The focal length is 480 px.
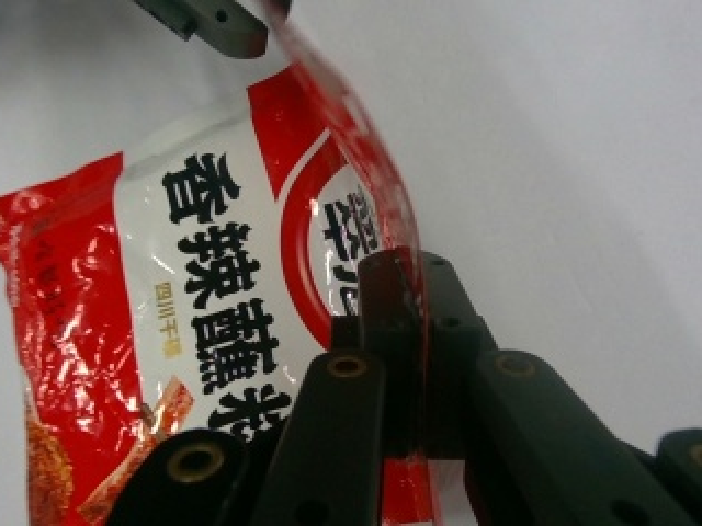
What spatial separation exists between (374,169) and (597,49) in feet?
0.266

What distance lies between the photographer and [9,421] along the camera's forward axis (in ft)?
0.616

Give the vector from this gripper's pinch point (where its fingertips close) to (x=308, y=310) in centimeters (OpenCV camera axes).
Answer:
(-2.5, 0.9, 4.0)

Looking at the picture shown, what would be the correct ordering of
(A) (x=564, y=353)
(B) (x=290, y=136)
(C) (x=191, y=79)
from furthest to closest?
(C) (x=191, y=79)
(B) (x=290, y=136)
(A) (x=564, y=353)

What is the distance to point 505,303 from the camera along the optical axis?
14.3 cm

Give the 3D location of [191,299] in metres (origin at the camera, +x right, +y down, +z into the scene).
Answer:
(-0.054, 0.012, 0.162)

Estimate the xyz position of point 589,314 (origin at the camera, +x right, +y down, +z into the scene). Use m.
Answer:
(0.068, 0.015, 0.135)

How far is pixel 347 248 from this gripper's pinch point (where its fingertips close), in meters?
0.043

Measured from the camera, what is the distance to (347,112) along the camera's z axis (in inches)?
6.65

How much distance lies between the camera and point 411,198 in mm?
158

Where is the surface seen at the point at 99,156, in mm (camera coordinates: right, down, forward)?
(-106, -45, 202)

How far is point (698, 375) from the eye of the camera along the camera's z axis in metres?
0.124

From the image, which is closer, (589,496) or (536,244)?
(589,496)

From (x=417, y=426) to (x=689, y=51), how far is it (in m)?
0.143

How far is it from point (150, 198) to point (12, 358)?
0.300 ft

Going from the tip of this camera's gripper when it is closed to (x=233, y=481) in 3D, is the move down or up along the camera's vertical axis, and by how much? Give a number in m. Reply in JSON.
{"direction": "down", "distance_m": 0.018}

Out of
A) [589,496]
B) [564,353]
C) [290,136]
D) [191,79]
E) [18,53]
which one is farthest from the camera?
[18,53]

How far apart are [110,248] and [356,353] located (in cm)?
13.0

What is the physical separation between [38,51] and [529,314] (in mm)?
247

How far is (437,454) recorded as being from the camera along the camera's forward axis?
81 millimetres

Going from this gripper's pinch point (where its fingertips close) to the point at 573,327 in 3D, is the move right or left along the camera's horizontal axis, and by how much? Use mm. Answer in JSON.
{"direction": "right", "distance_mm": 53}

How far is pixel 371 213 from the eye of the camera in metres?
0.152

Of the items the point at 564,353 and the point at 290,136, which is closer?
the point at 564,353

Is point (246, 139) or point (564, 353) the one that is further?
point (246, 139)

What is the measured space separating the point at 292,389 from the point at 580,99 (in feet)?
0.419

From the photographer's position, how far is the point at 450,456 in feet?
0.265

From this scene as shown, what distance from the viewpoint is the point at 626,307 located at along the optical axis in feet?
0.435
